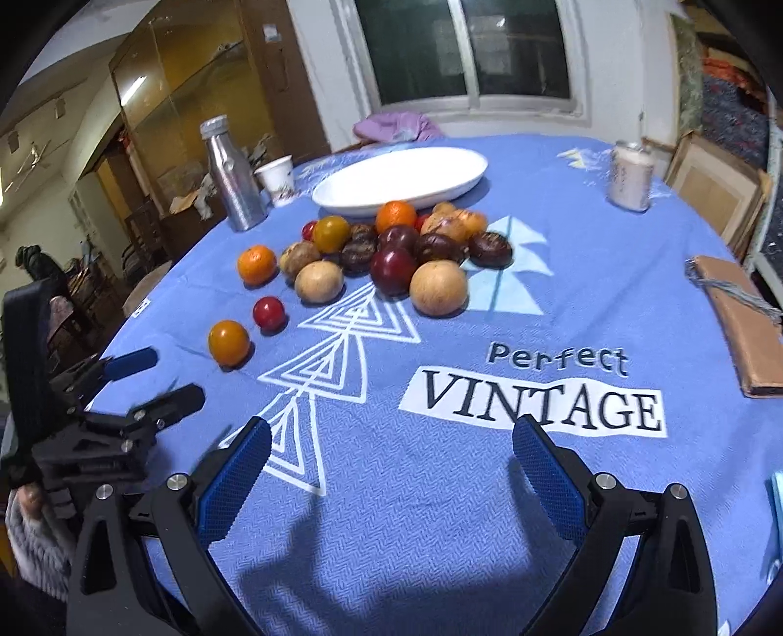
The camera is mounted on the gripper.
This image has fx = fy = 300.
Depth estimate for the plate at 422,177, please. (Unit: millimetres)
Somewhere near 430mm.
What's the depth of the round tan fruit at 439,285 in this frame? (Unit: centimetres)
20.9cm or so.
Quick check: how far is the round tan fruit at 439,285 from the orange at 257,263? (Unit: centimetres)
I get 20.3cm.
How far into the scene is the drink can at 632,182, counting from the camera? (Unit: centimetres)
Estimated at 25.6cm.
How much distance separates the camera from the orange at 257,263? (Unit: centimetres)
Its depth is about 29.6cm.
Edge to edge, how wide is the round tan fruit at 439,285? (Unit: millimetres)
About 42mm, judging by the image.
